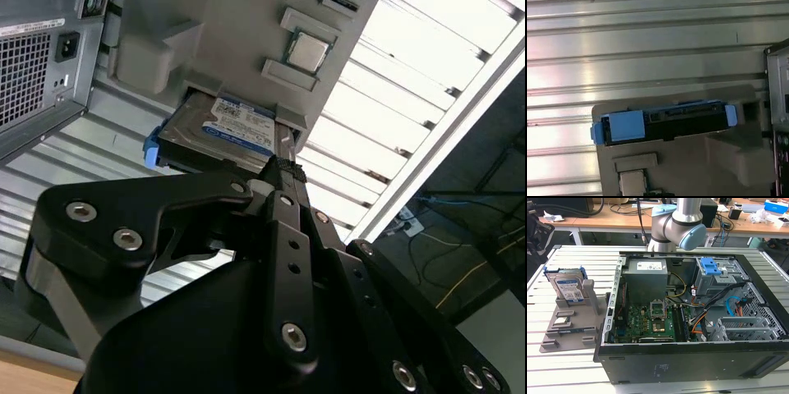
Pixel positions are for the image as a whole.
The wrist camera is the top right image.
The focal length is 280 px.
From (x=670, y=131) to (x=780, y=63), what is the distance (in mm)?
228

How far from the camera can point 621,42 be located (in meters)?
0.38

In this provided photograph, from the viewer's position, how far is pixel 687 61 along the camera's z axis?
1.266 feet

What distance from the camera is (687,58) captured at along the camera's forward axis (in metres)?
0.39

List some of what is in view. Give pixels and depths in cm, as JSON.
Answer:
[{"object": "disk", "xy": [658, 122], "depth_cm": 22.3}]

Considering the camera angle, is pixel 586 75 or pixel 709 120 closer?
pixel 709 120

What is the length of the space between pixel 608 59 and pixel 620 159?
13.2 cm

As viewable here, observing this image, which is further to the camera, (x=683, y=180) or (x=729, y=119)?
(x=683, y=180)

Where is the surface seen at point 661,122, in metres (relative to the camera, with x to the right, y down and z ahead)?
(0.003, 0.019, 0.223)

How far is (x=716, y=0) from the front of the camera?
39.3 centimetres

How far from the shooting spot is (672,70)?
0.38m

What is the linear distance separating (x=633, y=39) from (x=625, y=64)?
0.120 feet

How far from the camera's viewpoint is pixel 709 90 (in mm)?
382

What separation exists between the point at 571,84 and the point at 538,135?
8.0 centimetres

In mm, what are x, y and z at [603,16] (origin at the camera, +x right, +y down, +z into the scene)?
(-74, -110, 379)

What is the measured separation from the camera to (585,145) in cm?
36.9

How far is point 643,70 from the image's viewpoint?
14.96 inches
